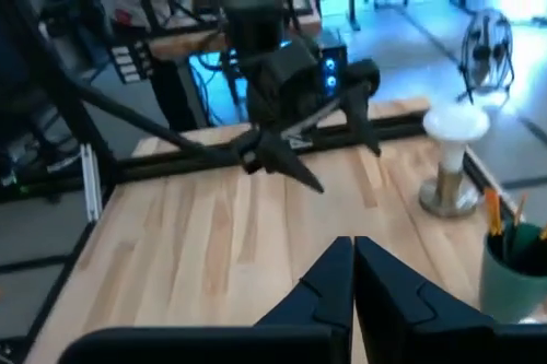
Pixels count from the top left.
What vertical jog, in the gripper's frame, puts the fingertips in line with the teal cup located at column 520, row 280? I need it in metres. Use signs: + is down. 0.156
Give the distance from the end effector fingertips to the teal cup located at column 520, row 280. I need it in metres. 0.330
